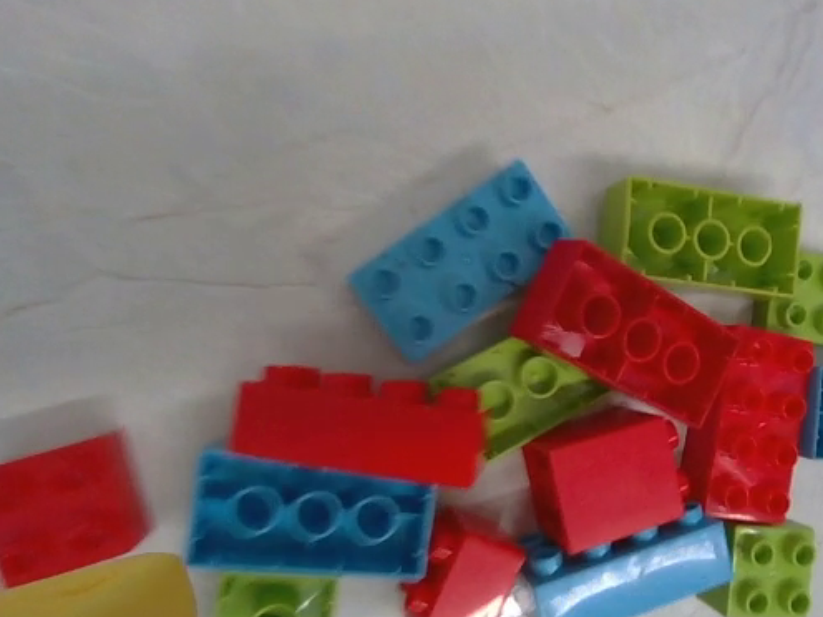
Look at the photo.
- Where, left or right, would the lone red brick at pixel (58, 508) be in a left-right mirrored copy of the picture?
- right
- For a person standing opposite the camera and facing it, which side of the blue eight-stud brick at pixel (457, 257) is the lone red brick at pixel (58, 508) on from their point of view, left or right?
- right
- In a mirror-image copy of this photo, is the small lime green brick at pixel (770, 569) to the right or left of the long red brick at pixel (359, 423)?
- left
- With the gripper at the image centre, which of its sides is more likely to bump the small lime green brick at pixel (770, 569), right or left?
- right
